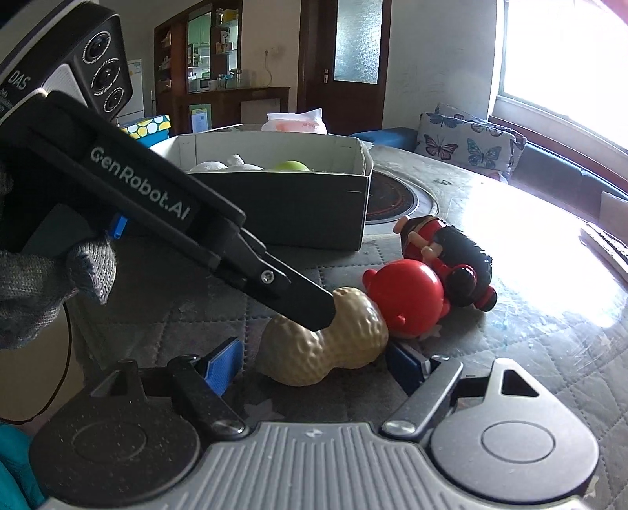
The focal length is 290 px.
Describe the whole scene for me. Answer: A gripper is reaching toward a few small toys lying on a table with a grey quilted cover, and an open box with more items in it stands behind them. Further back are a blue sofa under a bright window, a wooden door with a glass panel and a wooden shelf unit.
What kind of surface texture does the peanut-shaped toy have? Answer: Dimpled, like a peanut shell
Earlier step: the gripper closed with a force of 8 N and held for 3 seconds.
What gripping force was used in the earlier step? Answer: 8 N
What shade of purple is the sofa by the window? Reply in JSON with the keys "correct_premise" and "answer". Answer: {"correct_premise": false, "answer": "The sofa by the window is blue, not purple."}
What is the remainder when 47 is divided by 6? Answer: 5
In this image, is the point at (392,196) over 0.16 meters away from the camera? Answer: Yes.
i need the depth for the pink bag at (298,122) Answer: Maybe 0.527 meters.
